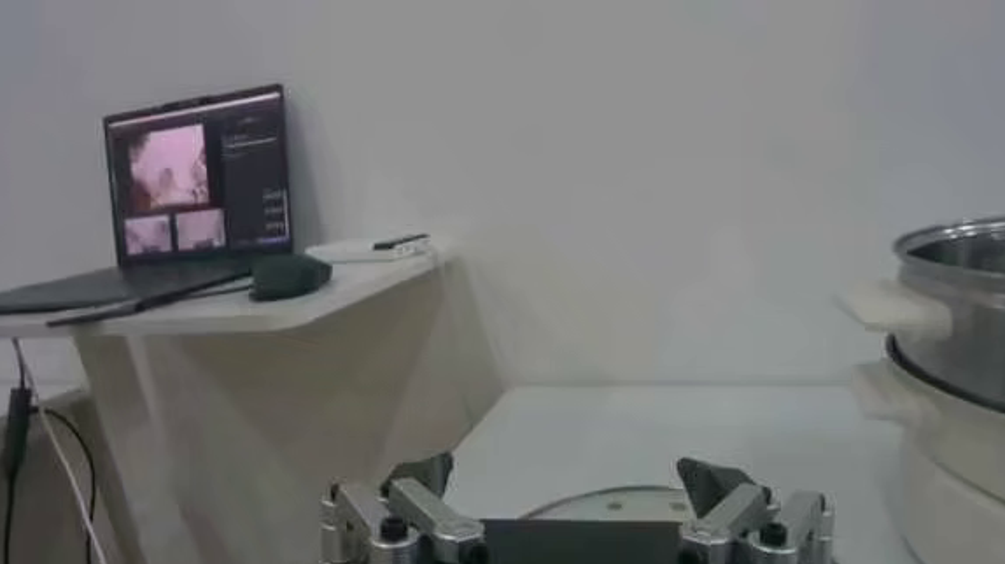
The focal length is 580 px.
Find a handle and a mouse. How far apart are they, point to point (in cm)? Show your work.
Handle: pixel (890, 309), depth ≈ 35.7 cm
Mouse: pixel (288, 275), depth ≈ 57.3 cm
Offset in the image plane ≈ 47.4 cm
Depth offset = 57.3 - 35.7 = 21.6 cm
Straight-line distance = sqrt(offset in the image plane^2 + depth offset^2) = sqrt(47.4^2 + 21.6^2) = 52.1 cm
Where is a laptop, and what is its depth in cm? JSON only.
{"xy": [195, 151], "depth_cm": 88.5}
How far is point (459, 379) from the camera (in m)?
0.870
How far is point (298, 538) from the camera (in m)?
1.052
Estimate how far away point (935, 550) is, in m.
0.381
